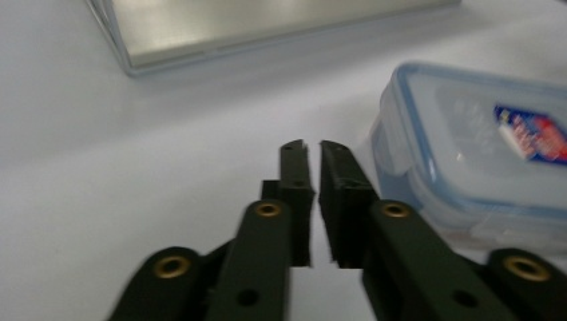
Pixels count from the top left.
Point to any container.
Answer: column 468, row 154
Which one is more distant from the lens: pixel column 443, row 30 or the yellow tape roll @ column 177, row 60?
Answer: I'd need a view that shows the yellow tape roll, and this one doesn't.
